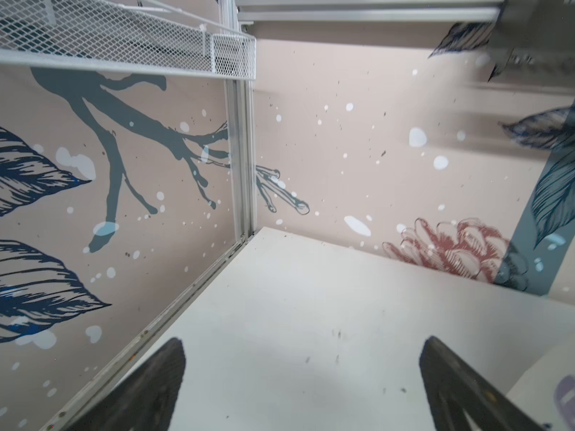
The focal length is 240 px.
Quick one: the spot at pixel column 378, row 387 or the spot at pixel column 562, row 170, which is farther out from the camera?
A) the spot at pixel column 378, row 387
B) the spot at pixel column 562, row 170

B) the spot at pixel column 562, row 170

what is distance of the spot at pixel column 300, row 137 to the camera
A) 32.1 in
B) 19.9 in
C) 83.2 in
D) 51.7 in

B) 19.9 in

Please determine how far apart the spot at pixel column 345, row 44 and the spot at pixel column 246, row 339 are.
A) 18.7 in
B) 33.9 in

A) 18.7 in

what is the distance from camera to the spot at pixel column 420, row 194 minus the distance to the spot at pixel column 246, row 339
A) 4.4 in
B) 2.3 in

A) 4.4 in

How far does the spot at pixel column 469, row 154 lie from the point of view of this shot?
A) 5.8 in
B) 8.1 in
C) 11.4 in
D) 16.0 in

D) 16.0 in

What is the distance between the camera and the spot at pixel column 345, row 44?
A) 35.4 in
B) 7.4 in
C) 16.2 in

C) 16.2 in

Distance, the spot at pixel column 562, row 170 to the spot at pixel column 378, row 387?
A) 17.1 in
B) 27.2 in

A) 17.1 in

